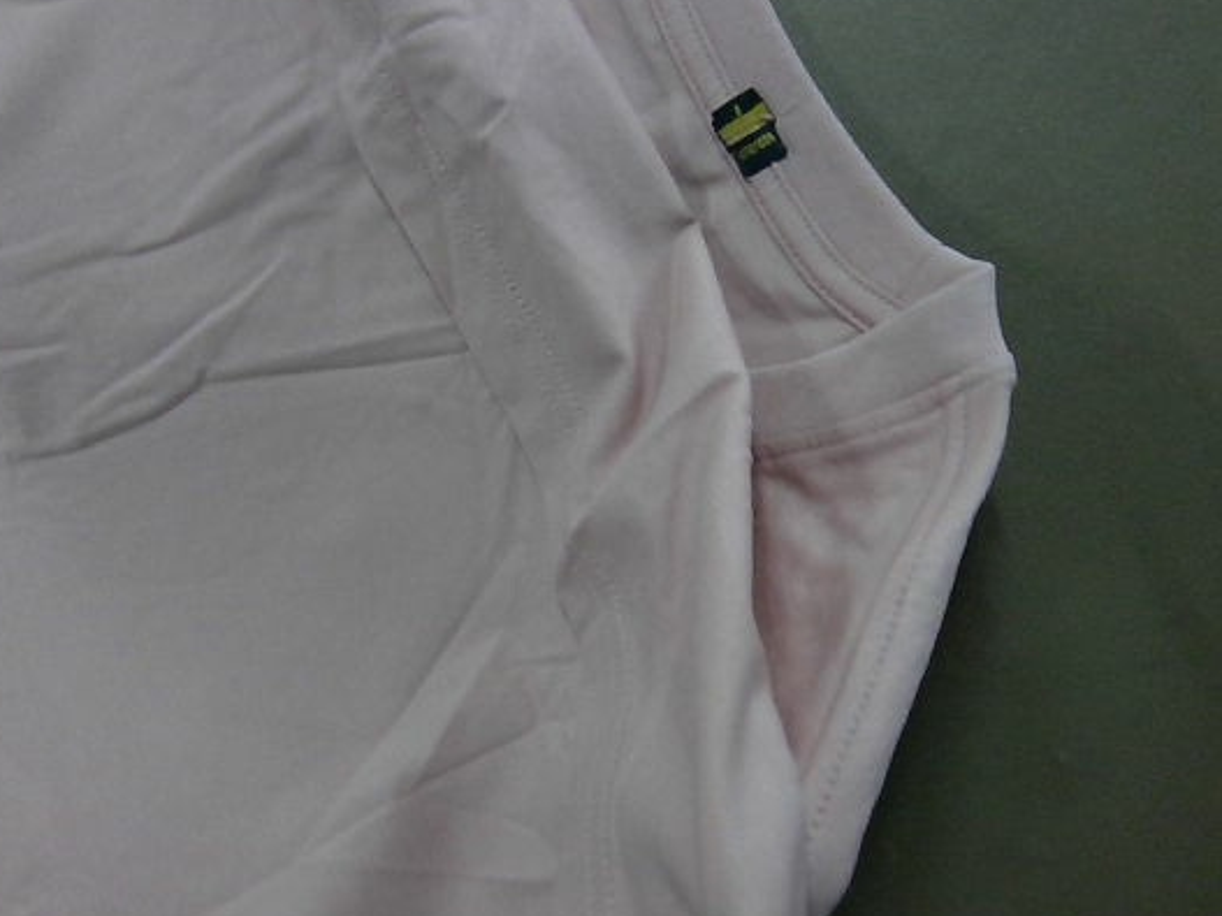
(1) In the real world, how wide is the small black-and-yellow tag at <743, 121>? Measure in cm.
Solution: 1.2
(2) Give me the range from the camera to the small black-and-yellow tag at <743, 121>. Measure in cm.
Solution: 23.9
